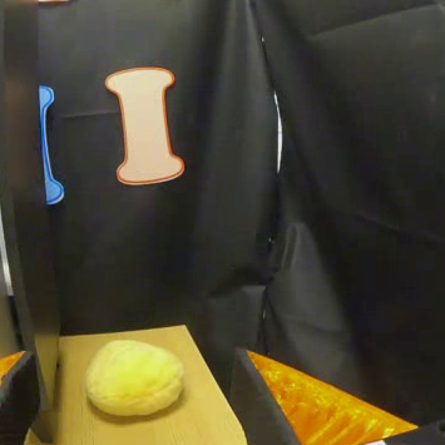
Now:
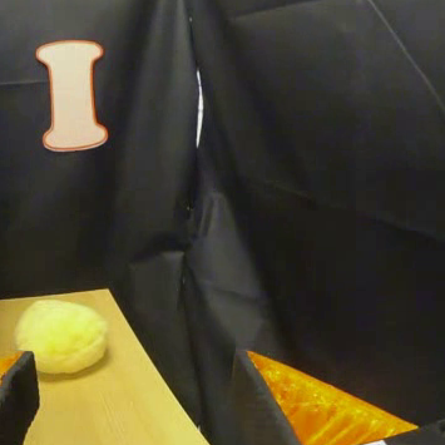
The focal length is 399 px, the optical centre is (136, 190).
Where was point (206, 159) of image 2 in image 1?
[287, 188]
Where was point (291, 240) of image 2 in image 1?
[379, 273]
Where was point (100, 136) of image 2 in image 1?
[176, 167]
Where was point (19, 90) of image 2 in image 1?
[90, 122]
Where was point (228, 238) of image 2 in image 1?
[312, 271]
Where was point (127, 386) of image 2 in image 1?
[200, 429]
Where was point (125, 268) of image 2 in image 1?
[204, 304]
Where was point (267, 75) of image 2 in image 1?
[349, 96]
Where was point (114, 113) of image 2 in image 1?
[190, 143]
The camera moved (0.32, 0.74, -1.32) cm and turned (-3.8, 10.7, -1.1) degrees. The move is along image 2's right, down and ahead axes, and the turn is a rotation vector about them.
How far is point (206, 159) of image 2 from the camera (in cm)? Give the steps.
In image 1: (287, 188)
Lens distortion: too large to triangulate
Depth ~ 31.1 cm
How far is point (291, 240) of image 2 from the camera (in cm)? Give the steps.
In image 1: (379, 273)
Lens distortion: too large to triangulate
Depth ~ 23.6 cm
